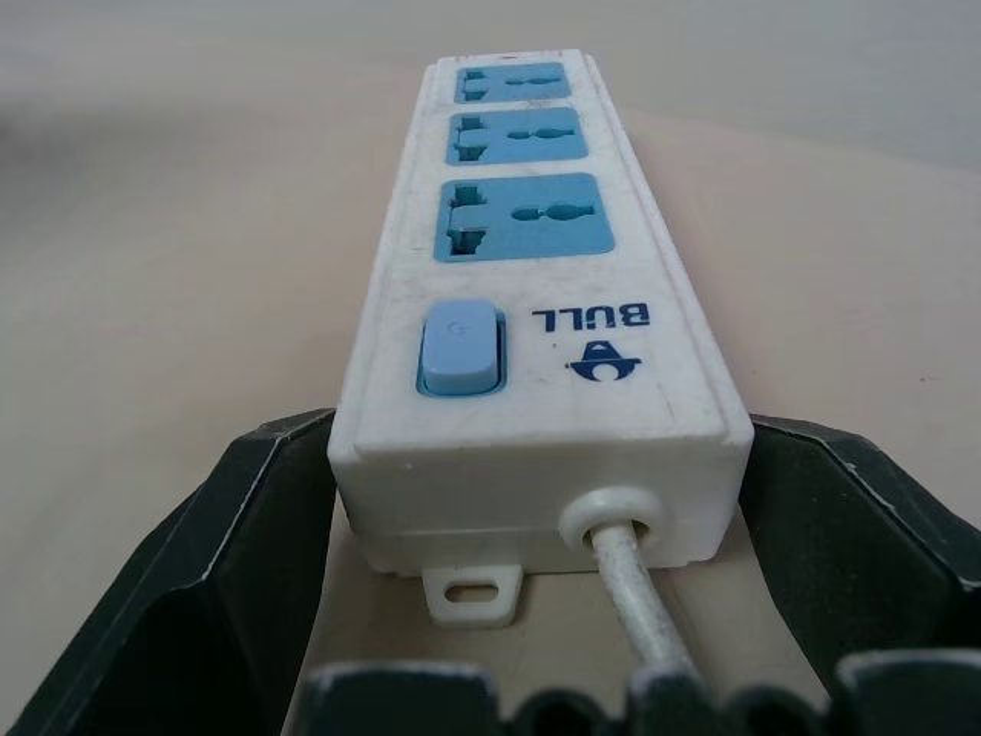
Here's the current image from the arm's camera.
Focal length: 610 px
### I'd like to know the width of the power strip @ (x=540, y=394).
Around 5.7 centimeters, I'd say.

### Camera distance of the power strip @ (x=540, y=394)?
It's about 7.9 centimeters away.

